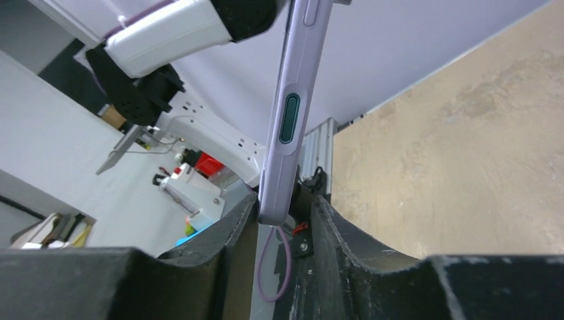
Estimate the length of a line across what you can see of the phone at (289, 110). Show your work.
Real size: about 1.2 cm
Endpoints: (274, 107), (308, 114)
Size in the image = sqrt((308 - 274)^2 + (114 - 107)^2) = 35 px
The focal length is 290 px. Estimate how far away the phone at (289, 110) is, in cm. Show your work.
Distance = focal length * real size / size in the image = 290 * 1.2 / 35 = 9.9 cm
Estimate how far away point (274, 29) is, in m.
0.634
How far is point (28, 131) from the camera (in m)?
2.283
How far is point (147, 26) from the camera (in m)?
0.330
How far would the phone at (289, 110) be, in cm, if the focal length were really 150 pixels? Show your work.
Distance = focal length * real size / size in the image = 150 * 1.2 / 35 = 5.1 cm
